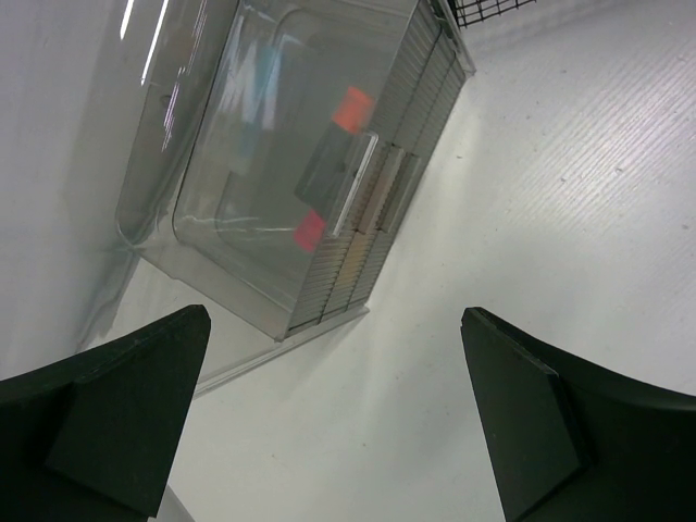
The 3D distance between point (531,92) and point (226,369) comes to 32.8 cm.
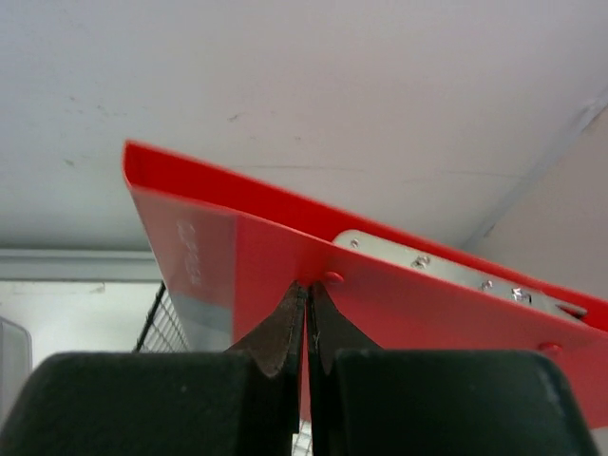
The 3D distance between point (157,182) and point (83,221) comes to 38.3 cm.
